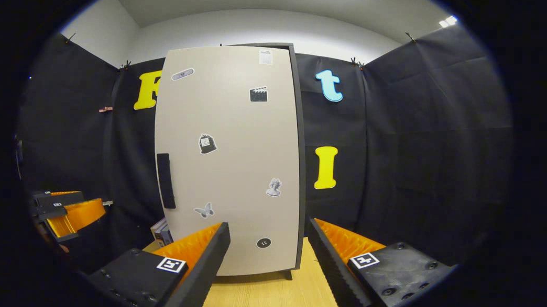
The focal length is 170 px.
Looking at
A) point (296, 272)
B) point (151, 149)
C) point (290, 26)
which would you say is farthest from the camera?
point (290, 26)

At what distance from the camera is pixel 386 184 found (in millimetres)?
962

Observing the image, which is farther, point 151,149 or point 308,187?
point 308,187

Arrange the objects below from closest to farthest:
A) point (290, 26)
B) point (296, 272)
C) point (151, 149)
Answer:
point (296, 272) < point (151, 149) < point (290, 26)

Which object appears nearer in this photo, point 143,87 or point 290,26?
point 143,87

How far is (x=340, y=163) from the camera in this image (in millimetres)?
1152

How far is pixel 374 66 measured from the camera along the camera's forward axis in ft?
3.043

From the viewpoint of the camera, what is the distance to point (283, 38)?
1.002m

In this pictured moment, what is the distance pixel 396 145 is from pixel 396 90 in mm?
404

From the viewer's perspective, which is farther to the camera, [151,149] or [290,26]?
[290,26]

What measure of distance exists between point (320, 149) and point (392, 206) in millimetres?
705

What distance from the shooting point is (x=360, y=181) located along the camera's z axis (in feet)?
3.906

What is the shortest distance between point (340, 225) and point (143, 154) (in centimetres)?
150.4

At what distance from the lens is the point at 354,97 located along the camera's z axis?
3.700 feet

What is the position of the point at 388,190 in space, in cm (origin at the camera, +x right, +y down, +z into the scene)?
(80.0, 29.5, 93.9)

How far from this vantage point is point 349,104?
3.688 feet

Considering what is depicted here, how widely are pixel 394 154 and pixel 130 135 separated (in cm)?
154.5

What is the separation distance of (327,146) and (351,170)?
30.3cm

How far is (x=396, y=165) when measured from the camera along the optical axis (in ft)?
2.864

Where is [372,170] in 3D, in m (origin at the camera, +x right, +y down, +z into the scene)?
(0.753, 0.150, 1.111)

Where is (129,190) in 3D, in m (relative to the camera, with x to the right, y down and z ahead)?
(-0.726, 0.225, 0.599)

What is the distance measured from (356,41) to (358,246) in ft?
6.133

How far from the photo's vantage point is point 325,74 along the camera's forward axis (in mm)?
1076
